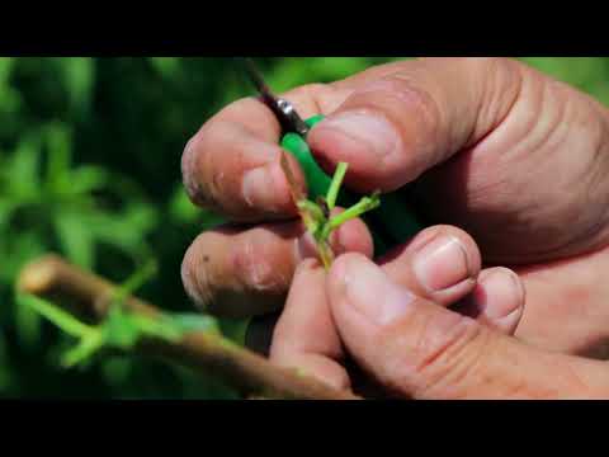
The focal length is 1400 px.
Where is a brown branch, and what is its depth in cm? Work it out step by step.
Position in the image: (188, 347)
Edge pixels: (26, 268), (358, 397)
Size in the image = sqrt((358 - 26)**2 + (397 - 268)**2) = 356 px
Actual size ~ 8.1 cm
Depth = focal length * actual size / size in the image = 1400 * 8.1 / 356 = 31.9 cm
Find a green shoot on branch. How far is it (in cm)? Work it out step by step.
Position in the image: (118, 323)
Edge pixels: (22, 305), (215, 320)
Size in the image = sqrt((215 - 22)**2 + (320 - 305)**2) = 194 px
Actual size ~ 4.3 cm
Depth = focal length * actual size / size in the image = 1400 * 4.3 / 194 = 31.0 cm
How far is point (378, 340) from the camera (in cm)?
40.2
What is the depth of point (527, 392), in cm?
39.2
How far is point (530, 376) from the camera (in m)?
0.397
